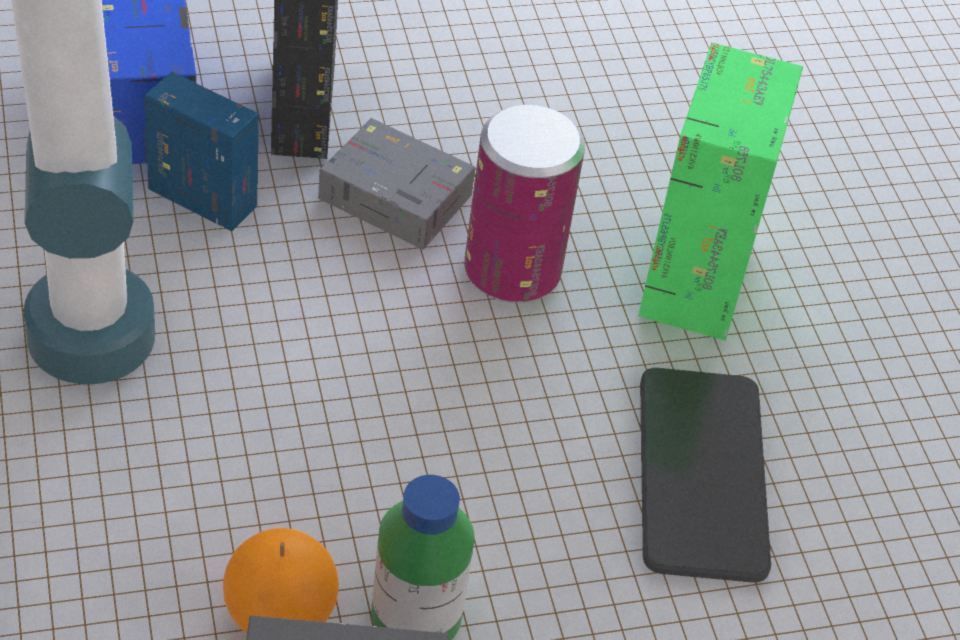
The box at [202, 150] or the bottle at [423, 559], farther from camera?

the box

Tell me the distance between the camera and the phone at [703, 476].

roughly 117.0 centimetres

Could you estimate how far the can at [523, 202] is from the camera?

roughly 119.2 centimetres

